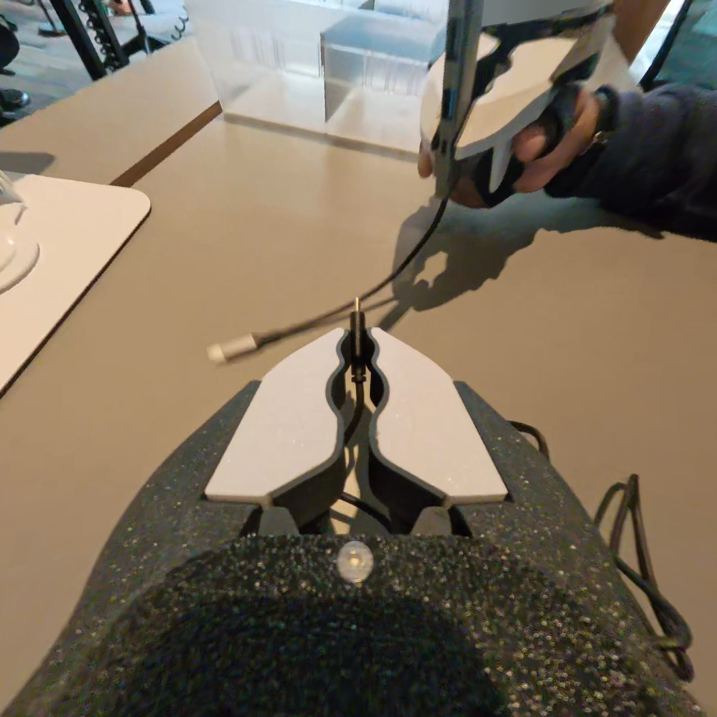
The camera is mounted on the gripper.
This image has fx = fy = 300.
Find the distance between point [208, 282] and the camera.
23 cm

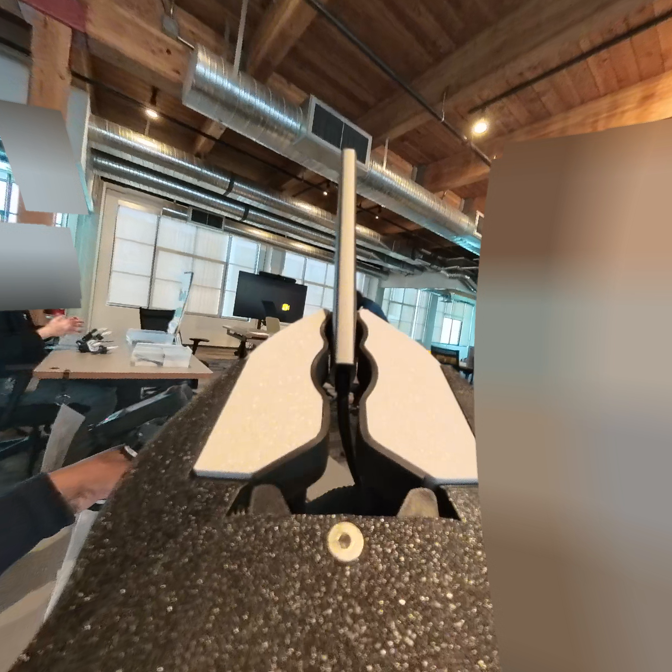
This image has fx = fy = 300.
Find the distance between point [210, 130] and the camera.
354 cm

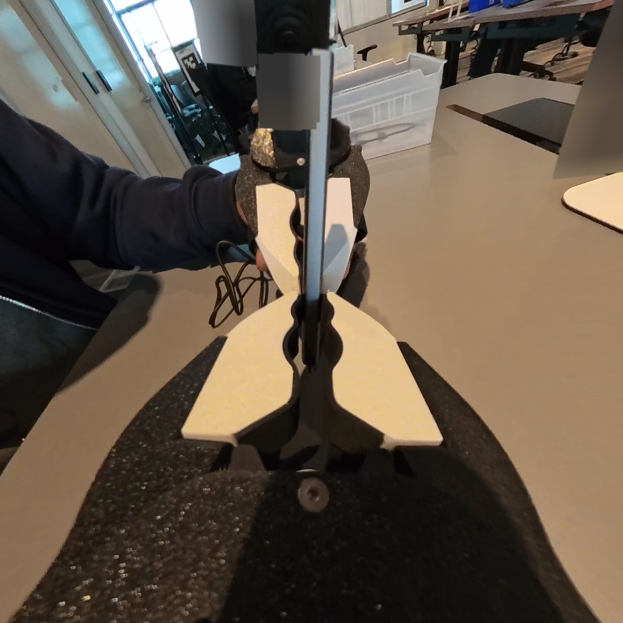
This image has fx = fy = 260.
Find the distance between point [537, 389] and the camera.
16 cm

